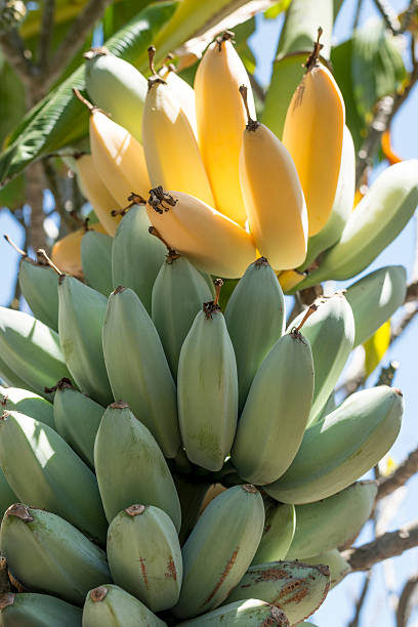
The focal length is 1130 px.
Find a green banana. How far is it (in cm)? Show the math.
Pixel: (139, 367)
Endpoints: (115, 291), (170, 455)
Apparent span = sqrt((170 - 115)^2 + (455 - 291)^2) = 173 px
Real span ≈ 10.9 cm
Depth = focal length * real span / apparent span = 1130 * 10.9 / 173 = 71.2 cm
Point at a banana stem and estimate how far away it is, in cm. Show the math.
Pixel: (247, 109)
Endpoints: (242, 85), (253, 130)
Apparent span = sqrt((253 - 242)^2 + (130 - 85)^2) = 46 px
Real span ≈ 3.1 cm
Depth = focal length * real span / apparent span = 1130 * 3.1 / 46 = 76.2 cm
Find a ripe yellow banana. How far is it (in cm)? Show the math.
Pixel: (316, 137)
Endpoints: (318, 232), (320, 29)
Apparent span = sqrt((320 - 318)^2 + (232 - 29)^2) = 203 px
Real span ≈ 14.5 cm
Depth = focal length * real span / apparent span = 1130 * 14.5 / 203 = 80.7 cm
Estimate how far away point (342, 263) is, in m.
0.87
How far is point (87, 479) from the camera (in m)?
0.71
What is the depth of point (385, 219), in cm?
86.6
